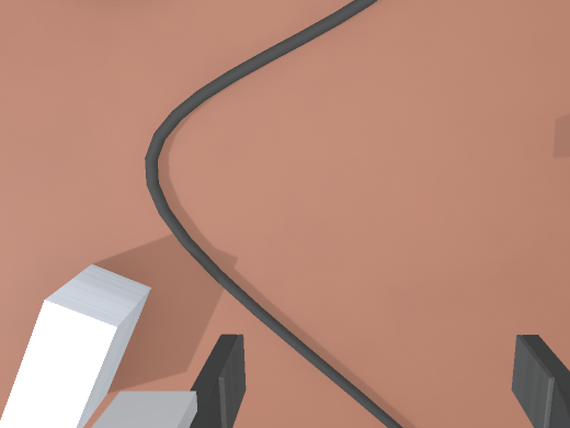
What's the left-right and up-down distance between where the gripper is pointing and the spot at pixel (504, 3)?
Right: 6.3 centimeters / up: 11.5 centimeters
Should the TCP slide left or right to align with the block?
Left
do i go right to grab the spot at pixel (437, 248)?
Yep
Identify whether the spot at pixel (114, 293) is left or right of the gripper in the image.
Left
